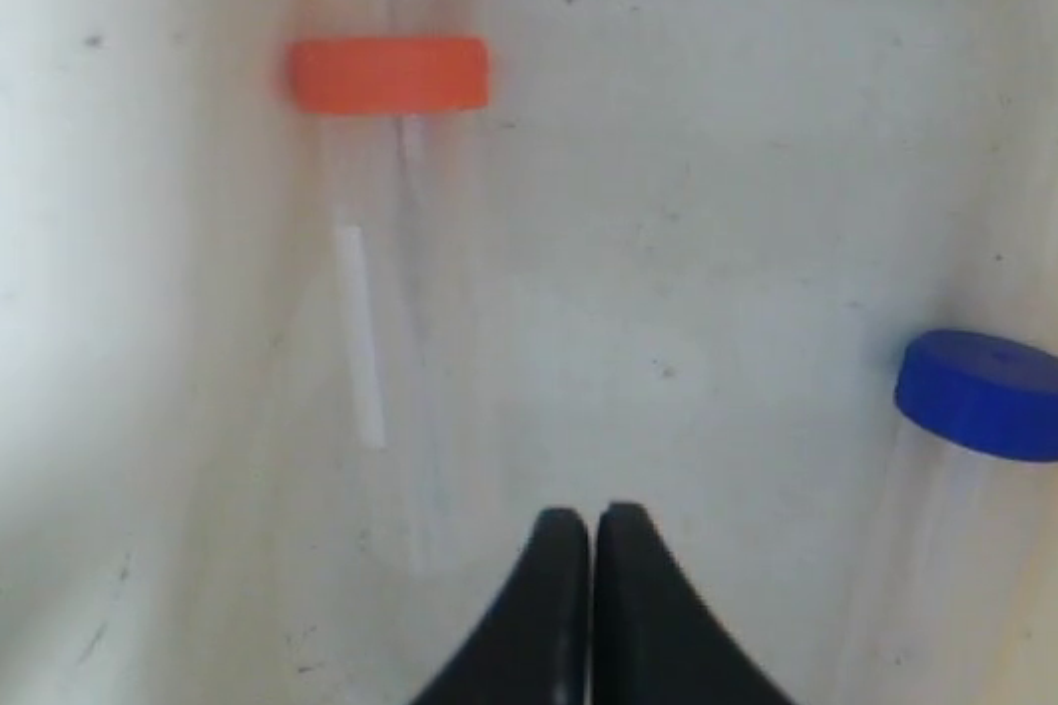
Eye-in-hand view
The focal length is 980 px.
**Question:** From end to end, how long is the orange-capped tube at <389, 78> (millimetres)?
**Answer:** 37 millimetres

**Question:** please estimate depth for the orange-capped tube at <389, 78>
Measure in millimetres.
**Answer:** 170 millimetres

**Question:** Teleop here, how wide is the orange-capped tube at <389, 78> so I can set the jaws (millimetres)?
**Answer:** 13 millimetres

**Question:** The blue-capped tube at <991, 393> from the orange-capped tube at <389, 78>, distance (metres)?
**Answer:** 0.121 metres

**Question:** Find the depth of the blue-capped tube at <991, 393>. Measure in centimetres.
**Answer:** 17.9 centimetres

